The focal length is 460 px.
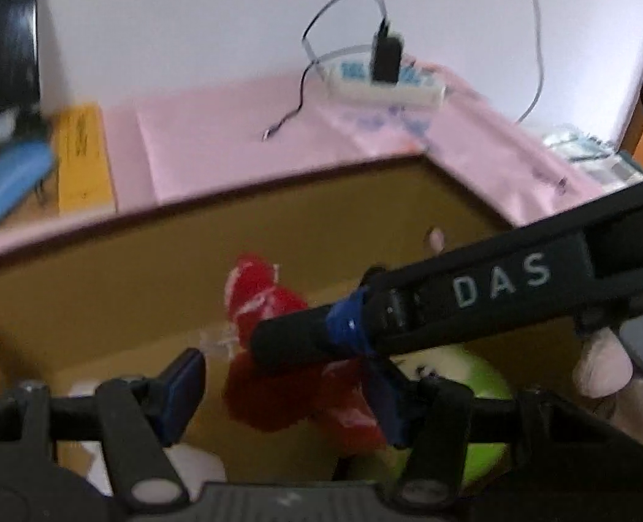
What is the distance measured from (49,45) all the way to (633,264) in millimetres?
600

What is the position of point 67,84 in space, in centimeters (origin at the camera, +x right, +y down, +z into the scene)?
(-32.1, -22.5, 48.9)

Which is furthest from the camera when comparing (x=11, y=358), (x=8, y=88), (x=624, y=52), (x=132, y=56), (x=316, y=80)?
(x=624, y=52)

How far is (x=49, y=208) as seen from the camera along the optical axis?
1.206ft

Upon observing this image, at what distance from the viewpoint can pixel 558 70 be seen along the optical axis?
890 mm

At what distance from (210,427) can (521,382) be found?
19.3cm

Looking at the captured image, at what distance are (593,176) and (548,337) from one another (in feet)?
2.114

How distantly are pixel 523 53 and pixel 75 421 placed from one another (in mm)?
980

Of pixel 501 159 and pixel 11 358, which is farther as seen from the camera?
pixel 501 159

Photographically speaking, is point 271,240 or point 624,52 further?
point 624,52

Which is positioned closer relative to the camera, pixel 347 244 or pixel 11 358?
pixel 11 358

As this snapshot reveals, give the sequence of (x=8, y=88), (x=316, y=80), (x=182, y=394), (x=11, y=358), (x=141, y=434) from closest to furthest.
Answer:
(x=141, y=434), (x=182, y=394), (x=11, y=358), (x=8, y=88), (x=316, y=80)

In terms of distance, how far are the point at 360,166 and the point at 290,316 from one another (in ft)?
0.551

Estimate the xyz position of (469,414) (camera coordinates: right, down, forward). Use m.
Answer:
(0.031, 0.032, 0.089)

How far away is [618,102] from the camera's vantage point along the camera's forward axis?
3.638 feet

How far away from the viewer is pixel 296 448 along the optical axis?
0.249 meters

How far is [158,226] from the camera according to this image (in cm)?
23.5

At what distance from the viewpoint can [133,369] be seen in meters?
0.269

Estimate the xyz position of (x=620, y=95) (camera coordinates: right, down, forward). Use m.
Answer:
(0.895, -0.478, 1.087)

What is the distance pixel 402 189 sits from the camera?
311 mm

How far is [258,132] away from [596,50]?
3.064 feet

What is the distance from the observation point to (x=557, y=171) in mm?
523

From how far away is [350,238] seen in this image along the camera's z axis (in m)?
0.317
